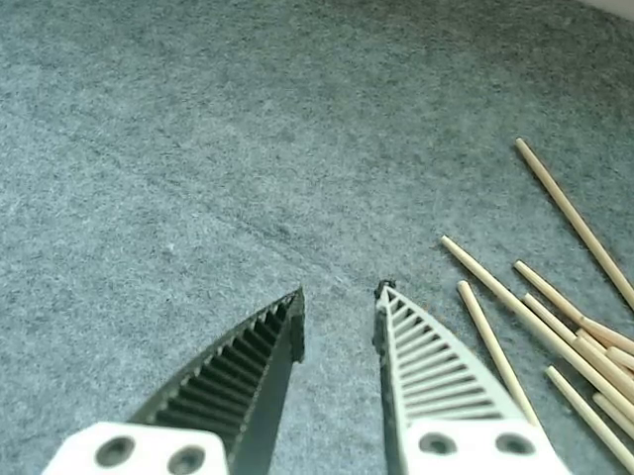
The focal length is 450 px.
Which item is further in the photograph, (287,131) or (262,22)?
(262,22)

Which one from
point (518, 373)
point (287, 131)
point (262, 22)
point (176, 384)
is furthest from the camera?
point (262, 22)

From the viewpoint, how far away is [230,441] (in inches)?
3.18

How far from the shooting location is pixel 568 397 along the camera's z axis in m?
0.207

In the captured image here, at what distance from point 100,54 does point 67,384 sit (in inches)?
8.35

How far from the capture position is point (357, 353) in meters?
0.213

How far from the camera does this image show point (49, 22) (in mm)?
309

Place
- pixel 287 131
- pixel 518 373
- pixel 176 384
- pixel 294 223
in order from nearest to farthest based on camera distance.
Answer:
pixel 176 384 → pixel 518 373 → pixel 294 223 → pixel 287 131

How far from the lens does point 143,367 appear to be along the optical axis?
0.205 meters

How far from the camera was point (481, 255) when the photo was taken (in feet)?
0.792

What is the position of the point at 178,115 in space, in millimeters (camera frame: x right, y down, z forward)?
(-85, -75, 276)

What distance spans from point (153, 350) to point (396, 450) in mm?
160

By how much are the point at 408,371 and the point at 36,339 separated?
189 millimetres

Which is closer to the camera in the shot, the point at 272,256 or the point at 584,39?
the point at 272,256

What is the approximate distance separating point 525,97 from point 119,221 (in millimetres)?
265

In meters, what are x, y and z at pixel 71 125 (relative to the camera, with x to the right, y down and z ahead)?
(-0.147, -0.067, 0.268)

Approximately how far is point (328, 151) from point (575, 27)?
0.226m

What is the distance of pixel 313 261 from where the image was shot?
235 mm

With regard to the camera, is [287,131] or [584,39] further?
[584,39]

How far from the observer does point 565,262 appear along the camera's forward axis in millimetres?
242

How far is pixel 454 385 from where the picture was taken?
3.47 inches

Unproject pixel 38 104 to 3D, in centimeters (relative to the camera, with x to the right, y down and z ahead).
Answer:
(-17.1, -8.1, 27.4)

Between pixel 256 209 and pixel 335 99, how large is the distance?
0.314ft
